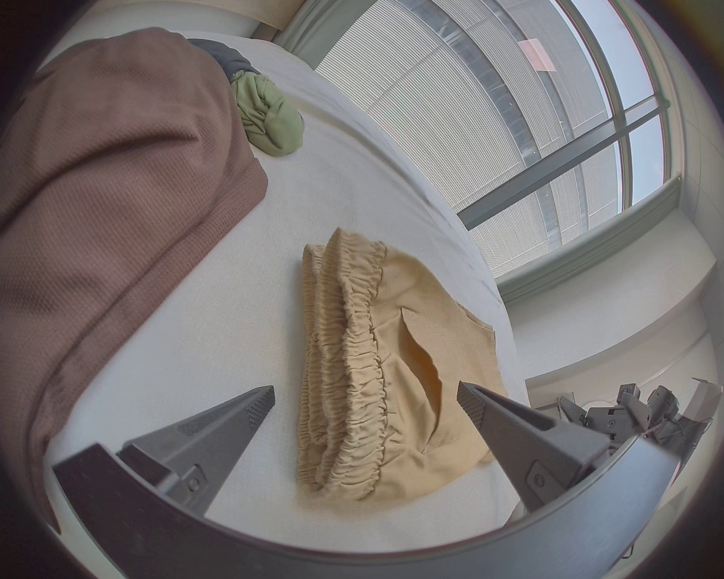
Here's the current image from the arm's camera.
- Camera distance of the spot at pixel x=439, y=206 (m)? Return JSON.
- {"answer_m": 0.742}
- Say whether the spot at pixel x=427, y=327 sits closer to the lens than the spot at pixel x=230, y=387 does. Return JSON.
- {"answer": false}
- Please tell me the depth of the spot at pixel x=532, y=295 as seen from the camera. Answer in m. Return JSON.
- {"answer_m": 1.559}
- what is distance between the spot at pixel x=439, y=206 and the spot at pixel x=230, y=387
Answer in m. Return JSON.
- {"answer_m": 0.862}
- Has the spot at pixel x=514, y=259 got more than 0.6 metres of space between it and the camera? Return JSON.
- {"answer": true}
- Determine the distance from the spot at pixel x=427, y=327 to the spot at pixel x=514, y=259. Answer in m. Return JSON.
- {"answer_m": 1.897}
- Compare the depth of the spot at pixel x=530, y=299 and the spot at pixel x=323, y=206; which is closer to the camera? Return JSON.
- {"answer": "spot at pixel x=323, y=206"}
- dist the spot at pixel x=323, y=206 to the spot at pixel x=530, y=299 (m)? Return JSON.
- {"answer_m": 2.201}
